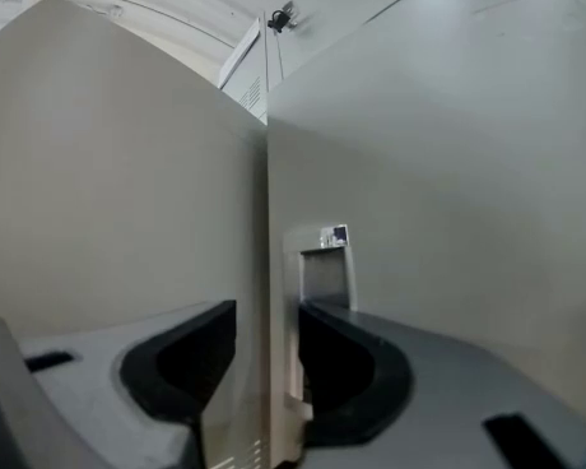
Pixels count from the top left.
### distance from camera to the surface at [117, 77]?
About 7.4 cm from the camera.

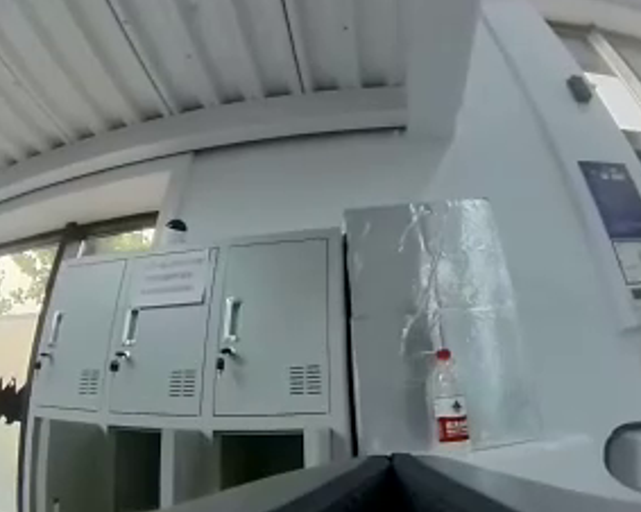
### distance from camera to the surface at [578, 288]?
About 108.7 cm from the camera.

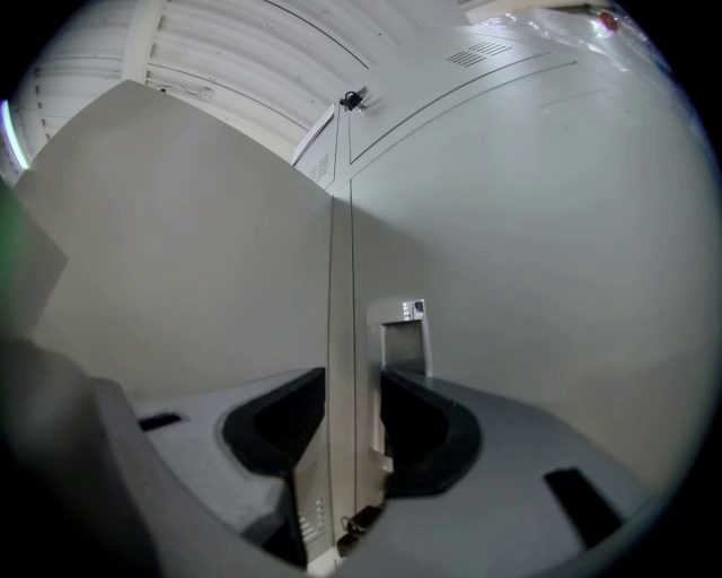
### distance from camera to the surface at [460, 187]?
About 8.1 cm from the camera.

